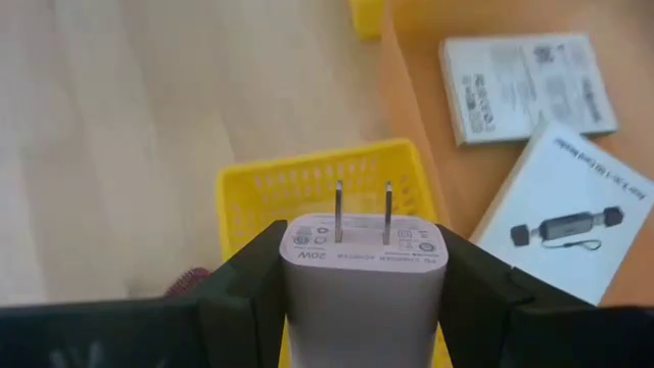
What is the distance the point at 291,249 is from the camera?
84mm

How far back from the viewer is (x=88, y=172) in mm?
233

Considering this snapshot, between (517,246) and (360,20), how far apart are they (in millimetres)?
194

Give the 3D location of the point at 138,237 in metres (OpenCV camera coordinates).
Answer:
(-0.127, 0.037, 0.224)

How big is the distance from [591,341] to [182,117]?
0.258 metres

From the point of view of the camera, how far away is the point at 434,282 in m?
0.078

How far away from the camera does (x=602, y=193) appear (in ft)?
0.725

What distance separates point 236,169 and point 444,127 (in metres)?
0.160

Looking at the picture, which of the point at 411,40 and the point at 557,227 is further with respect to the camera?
the point at 411,40

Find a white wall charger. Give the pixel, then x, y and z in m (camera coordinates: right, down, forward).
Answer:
[364, 276], at (0.009, 0.022, 0.079)

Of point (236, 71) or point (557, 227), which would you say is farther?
point (236, 71)

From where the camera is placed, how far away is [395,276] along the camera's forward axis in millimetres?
77

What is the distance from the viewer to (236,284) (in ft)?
0.206

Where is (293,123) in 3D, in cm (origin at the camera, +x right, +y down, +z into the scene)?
(-2.4, -4.5, 25.0)

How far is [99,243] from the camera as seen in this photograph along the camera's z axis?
0.726 feet

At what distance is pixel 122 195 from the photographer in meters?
0.230

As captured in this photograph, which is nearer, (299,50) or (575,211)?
(575,211)

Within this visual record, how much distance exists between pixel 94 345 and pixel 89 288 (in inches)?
8.85
